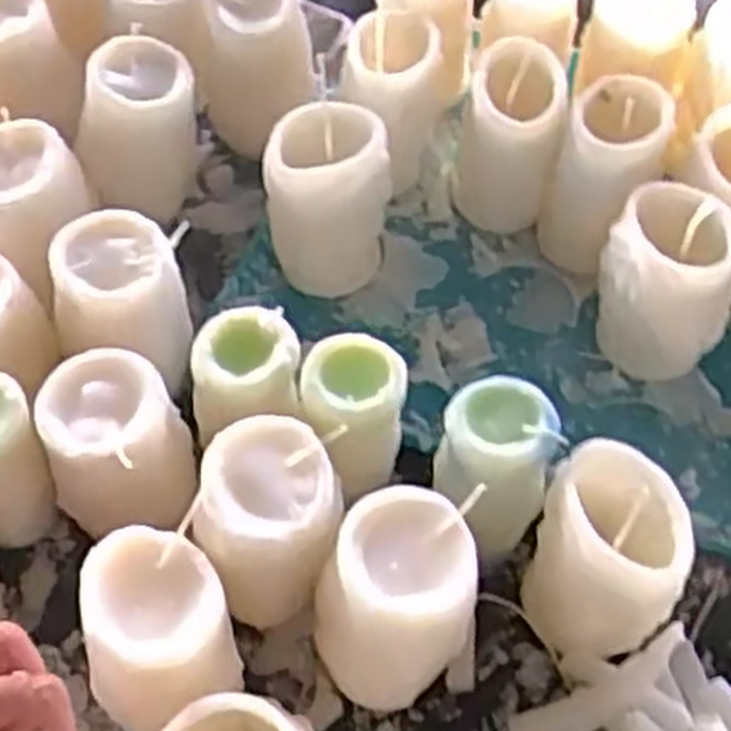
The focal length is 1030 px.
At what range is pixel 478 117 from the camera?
61.6cm

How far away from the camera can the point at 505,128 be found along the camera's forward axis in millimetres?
611

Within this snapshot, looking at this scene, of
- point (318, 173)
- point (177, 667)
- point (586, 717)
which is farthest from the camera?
point (318, 173)

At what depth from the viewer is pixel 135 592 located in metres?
0.435

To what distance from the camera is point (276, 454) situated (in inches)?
18.45

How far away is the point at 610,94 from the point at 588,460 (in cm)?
25.0

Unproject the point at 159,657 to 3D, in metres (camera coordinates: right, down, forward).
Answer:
(-0.085, 0.120, 0.419)

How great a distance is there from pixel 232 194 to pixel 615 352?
0.269 metres

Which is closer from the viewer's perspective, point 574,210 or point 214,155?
point 574,210

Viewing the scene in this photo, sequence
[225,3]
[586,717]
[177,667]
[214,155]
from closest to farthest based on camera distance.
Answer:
[177,667] < [586,717] < [225,3] < [214,155]

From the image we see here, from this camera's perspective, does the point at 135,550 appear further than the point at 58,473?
No

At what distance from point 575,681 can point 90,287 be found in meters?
0.314

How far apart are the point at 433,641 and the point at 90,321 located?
234mm

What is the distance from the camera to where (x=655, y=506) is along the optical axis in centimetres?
47.4

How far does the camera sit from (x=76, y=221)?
21.15 inches

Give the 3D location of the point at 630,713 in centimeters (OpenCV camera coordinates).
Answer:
(12.3, 16.1, 47.6)

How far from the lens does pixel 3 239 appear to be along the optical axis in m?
0.547

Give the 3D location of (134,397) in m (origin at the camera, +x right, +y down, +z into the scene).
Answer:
(-0.111, 0.015, 0.490)

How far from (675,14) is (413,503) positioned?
1.269 ft

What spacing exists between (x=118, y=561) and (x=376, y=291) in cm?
27.1

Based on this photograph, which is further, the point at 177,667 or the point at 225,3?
the point at 225,3

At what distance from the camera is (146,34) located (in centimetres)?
62.3

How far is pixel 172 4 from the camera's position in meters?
0.637
